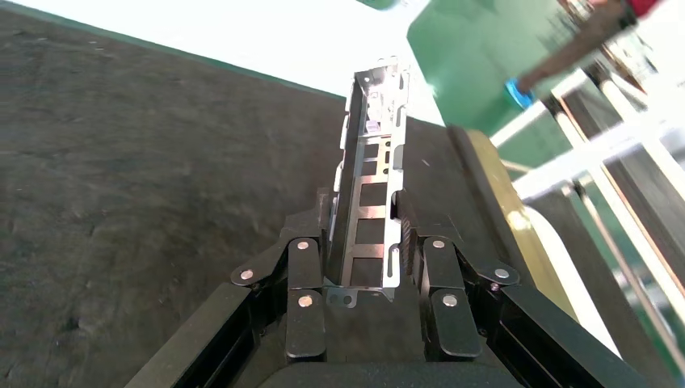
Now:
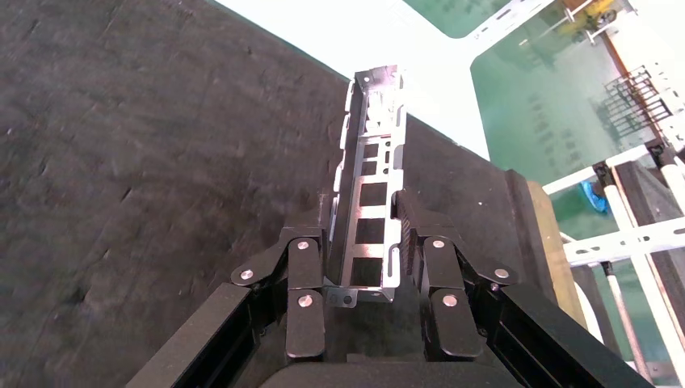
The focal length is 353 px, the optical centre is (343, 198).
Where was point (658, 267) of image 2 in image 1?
[615, 177]
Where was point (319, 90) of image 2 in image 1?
[251, 97]
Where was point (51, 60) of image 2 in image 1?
out of view
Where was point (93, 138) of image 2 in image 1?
[50, 190]
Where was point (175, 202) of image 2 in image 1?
[138, 227]
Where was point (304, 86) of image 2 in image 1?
[234, 97]
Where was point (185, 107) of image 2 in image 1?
[126, 143]
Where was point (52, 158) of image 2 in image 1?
[18, 216]
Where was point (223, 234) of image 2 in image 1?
[187, 244]
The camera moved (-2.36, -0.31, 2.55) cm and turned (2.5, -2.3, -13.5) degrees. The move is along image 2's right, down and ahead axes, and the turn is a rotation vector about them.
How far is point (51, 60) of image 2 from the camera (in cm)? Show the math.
In image 1: out of view, so can't triangulate
Estimated depth ≈ 14.2 cm
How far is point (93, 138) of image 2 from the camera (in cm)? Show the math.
In image 1: (50, 190)
Lens distortion: small
Without the rotation = (50, 190) rotated by (-2.5, 2.3, 13.5) degrees = (82, 141)
Parallax in x = 82 - 93 = -11 px
Pixels from centre = 82 - 343 = -261 px
Depth = (focal length * move right - pixels from centre * move ahead) / parallax = (353 * (-2.36) - (-261) * 2.55) / (-11) = (-833.08 - (-665.55)) / (-11) = -167.53 / (-11) = 15.2 cm
